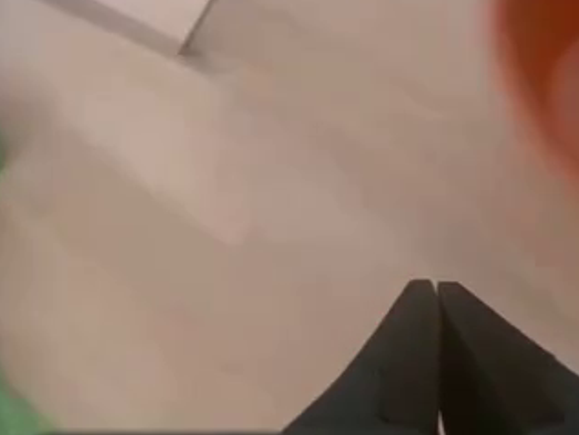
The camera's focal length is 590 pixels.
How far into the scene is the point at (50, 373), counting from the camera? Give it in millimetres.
326
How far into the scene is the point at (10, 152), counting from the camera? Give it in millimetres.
333
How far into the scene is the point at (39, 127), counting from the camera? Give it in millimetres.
325
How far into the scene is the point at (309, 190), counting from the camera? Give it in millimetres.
266
